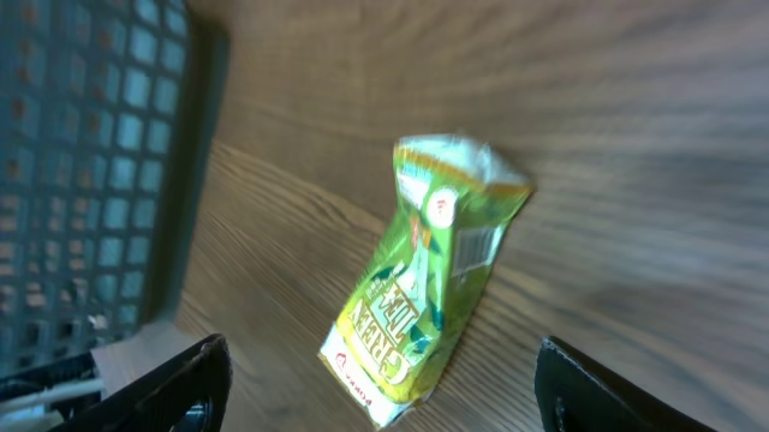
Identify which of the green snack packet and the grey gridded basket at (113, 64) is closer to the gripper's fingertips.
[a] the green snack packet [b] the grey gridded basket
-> a
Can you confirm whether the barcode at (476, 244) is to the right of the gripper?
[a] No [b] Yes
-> b
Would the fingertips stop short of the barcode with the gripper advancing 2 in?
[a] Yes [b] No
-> a
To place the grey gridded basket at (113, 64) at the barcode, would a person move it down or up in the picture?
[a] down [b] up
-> a
